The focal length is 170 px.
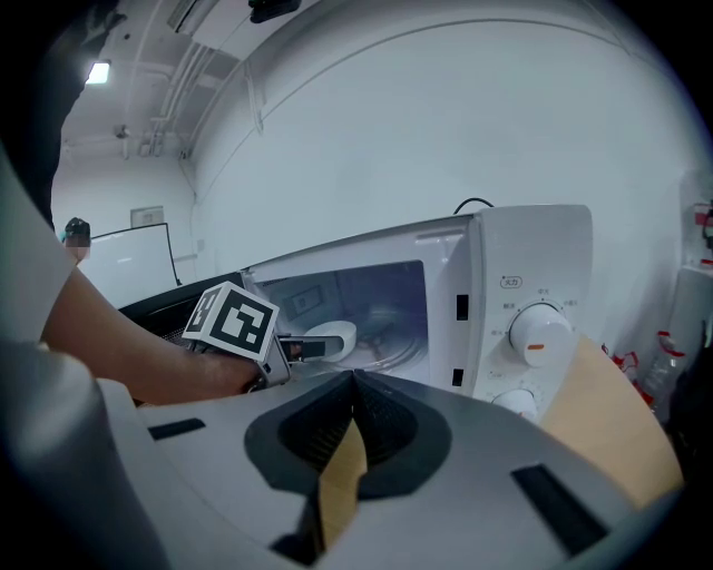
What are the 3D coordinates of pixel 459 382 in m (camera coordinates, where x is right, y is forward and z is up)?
(0.104, 0.140, -0.098)

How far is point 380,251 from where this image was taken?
0.471 ft

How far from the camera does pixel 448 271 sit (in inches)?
4.80

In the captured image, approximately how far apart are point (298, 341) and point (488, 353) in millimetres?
193

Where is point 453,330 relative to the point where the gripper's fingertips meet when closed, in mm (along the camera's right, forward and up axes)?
(92, 25, 14)

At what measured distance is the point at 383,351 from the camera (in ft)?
0.935

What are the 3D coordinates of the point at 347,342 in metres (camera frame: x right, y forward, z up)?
(-0.015, 0.272, -0.096)

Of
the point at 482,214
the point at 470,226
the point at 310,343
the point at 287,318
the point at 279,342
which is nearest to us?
the point at 482,214

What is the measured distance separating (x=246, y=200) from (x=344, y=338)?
1.293m

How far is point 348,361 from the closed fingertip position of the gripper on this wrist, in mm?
190

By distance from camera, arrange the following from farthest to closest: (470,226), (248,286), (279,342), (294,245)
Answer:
(294,245), (248,286), (279,342), (470,226)

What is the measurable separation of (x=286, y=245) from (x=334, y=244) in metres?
0.890

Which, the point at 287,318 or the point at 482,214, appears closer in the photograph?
the point at 482,214

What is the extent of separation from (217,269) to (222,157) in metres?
1.162

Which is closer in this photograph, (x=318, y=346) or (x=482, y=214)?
(x=482, y=214)

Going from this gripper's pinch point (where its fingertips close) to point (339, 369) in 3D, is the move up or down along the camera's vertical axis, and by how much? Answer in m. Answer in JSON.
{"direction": "down", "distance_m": 0.088}

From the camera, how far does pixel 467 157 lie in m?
0.442

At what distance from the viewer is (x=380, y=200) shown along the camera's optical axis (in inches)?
24.95

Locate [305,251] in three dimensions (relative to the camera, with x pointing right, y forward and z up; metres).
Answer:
(-0.056, 0.181, 0.038)

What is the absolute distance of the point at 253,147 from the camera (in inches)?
34.58

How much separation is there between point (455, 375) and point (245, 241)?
4.736 feet

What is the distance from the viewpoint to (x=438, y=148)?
47.7 cm

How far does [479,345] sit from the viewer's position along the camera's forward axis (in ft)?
0.336

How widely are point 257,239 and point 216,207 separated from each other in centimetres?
84.7

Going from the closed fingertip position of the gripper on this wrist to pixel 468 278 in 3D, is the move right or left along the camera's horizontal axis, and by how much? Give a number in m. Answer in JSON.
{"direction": "right", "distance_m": 0.094}

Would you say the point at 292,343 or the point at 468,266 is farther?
the point at 292,343

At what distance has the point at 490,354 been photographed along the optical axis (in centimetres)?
9.5
